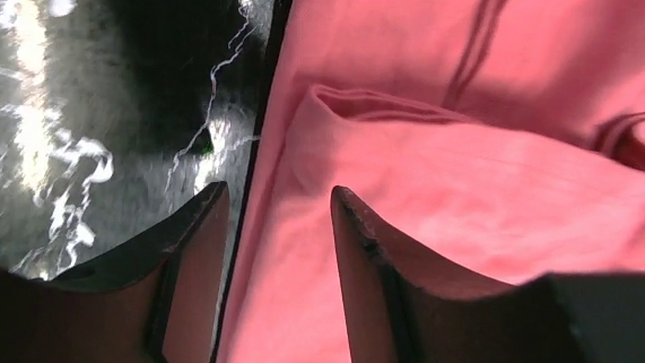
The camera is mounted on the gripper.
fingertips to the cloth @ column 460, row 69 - 8 centimetres.
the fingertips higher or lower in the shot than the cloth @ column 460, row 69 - Lower.
